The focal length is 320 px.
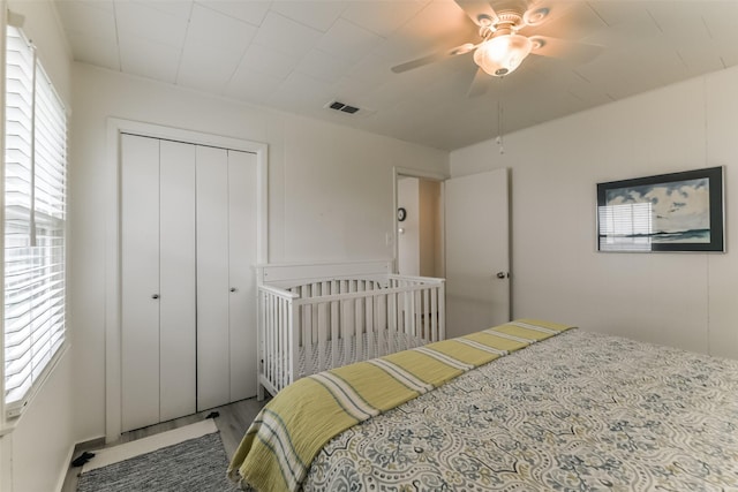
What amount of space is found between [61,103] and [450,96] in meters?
2.37

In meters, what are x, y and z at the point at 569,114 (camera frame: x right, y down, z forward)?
(1.77, -1.16, 2.83)

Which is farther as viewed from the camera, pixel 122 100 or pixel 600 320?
pixel 600 320

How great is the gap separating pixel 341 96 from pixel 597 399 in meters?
2.36

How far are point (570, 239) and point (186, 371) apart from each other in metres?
3.32

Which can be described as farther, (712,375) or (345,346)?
(345,346)

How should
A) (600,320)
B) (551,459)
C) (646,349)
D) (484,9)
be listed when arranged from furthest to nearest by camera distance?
(600,320) → (646,349) → (484,9) → (551,459)

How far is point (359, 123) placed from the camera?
3008 mm

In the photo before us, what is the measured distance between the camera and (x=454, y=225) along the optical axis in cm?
377

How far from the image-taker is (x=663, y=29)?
66.7 inches

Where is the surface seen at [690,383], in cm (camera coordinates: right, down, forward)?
(128, 55, 128)

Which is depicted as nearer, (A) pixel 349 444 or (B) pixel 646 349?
(A) pixel 349 444

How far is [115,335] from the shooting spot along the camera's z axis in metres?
2.05

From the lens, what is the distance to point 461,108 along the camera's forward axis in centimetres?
269

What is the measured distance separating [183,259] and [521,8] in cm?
245

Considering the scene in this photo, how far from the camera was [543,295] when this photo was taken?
10.0ft

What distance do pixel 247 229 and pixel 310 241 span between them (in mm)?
551

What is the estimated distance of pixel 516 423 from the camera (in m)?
1.00

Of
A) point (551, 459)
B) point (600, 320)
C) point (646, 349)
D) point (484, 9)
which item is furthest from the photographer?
point (600, 320)

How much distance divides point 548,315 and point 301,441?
2784 mm

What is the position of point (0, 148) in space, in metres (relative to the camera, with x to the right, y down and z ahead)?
(-1.06, -0.28, 0.92)

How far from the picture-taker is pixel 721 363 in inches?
57.6

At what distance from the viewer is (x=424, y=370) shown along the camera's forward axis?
1399 millimetres
